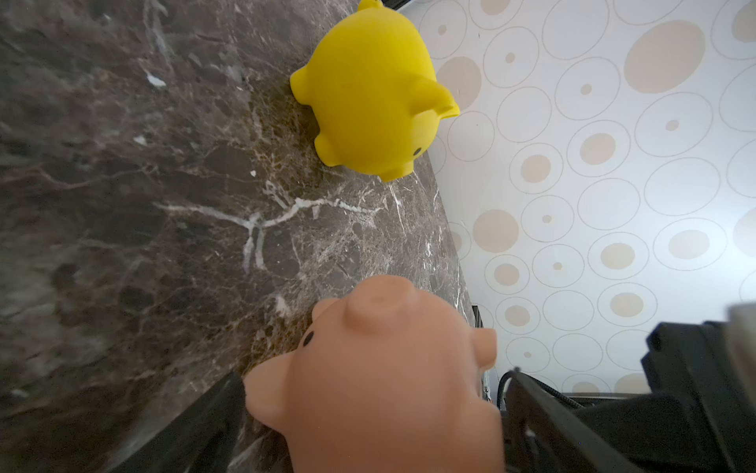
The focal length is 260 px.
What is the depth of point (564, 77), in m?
0.530
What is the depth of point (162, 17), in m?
0.132
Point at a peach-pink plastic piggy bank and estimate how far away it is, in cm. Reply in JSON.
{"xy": [371, 401], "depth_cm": 9.2}
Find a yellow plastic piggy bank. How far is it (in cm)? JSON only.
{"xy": [374, 94], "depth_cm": 18.3}
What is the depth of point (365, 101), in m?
0.186
